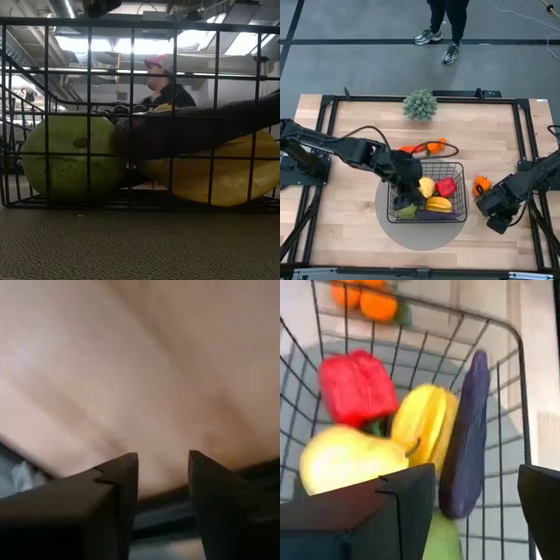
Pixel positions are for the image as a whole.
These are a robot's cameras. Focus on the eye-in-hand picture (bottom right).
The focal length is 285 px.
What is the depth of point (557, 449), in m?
0.402
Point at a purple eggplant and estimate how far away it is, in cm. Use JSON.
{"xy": [465, 444], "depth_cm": 25.2}
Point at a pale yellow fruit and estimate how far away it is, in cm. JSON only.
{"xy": [346, 462], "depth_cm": 22.5}
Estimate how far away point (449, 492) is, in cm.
24.9
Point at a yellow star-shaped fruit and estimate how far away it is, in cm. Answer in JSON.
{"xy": [423, 426], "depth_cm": 28.1}
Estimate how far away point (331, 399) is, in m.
0.249
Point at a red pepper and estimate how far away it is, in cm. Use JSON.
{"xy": [354, 386], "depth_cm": 25.5}
